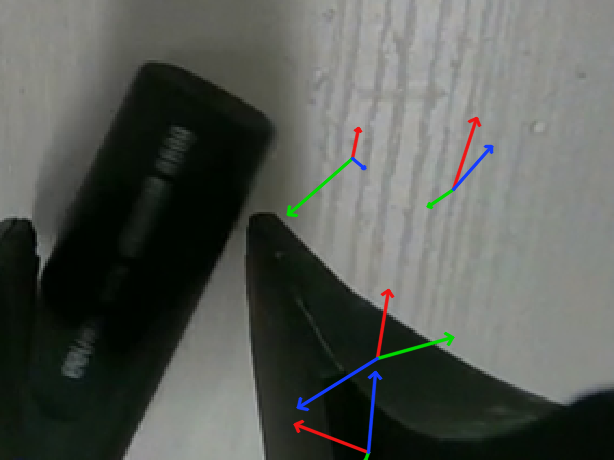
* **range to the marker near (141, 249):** 136 millimeters.
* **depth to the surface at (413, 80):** 146 millimeters.
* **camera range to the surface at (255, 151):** 138 millimeters.
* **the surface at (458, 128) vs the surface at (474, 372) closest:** The surface at (474, 372).
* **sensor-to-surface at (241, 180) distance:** 139 millimeters.
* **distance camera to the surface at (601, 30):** 145 millimeters.
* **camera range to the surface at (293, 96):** 145 millimeters.
